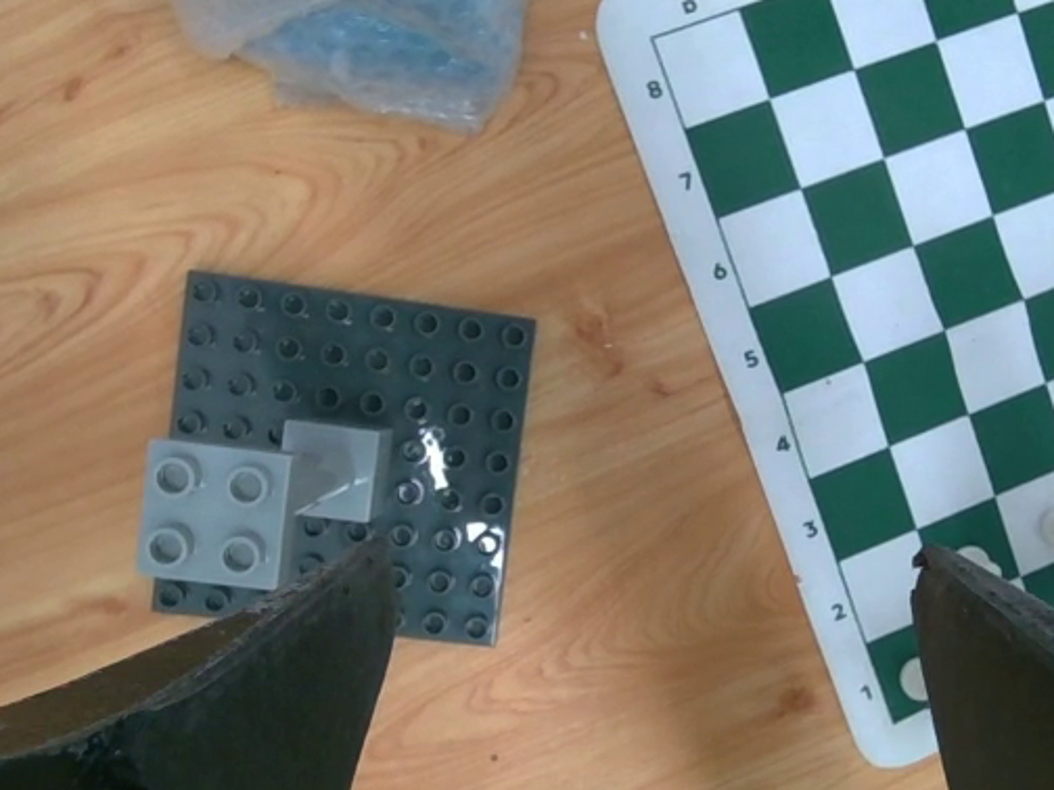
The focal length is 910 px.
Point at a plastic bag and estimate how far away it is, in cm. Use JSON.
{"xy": [377, 28], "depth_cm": 28.8}
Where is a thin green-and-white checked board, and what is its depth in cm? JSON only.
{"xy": [1042, 166], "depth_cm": 37.5}
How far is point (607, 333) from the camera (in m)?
0.357
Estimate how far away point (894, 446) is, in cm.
37.4
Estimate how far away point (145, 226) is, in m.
0.332
